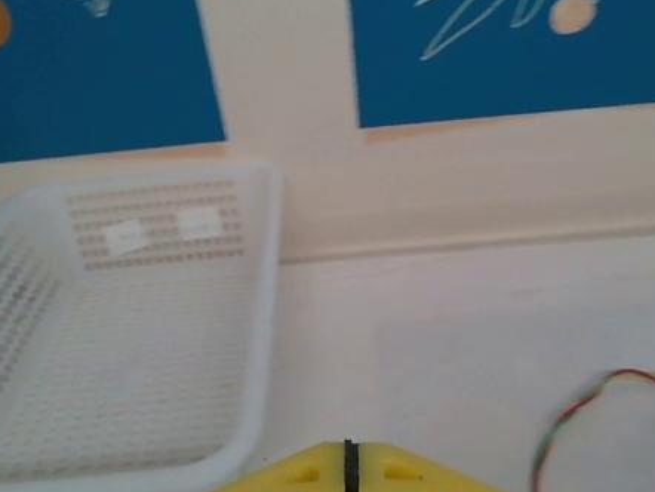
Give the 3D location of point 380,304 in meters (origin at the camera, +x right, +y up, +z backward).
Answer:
(0.048, -0.053, -0.531)

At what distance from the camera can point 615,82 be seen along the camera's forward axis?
0.520 meters

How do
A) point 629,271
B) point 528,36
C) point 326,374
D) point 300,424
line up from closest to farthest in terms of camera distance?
point 300,424, point 326,374, point 528,36, point 629,271

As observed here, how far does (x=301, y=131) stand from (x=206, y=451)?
0.293m

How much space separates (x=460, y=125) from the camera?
543mm

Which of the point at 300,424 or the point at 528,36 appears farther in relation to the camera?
the point at 528,36

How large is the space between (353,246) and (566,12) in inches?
11.62

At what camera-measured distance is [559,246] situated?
22.58 inches

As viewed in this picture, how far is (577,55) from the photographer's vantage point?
0.506m

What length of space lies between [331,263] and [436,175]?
13.6cm

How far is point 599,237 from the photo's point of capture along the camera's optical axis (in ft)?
1.972

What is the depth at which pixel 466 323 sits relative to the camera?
1.637 feet

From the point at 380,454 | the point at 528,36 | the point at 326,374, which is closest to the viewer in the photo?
the point at 380,454

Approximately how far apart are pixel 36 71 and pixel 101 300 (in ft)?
0.702

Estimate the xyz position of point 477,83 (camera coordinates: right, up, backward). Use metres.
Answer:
(0.135, 0.146, -0.521)

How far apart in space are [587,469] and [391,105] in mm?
337

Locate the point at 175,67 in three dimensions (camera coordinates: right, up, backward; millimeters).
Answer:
(-132, 156, -513)

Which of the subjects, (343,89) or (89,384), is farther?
(343,89)

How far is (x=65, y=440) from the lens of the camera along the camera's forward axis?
1.421ft

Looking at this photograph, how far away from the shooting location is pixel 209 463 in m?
0.288

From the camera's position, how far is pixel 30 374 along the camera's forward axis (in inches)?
19.41

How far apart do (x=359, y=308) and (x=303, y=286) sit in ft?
0.215

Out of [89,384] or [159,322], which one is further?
[159,322]
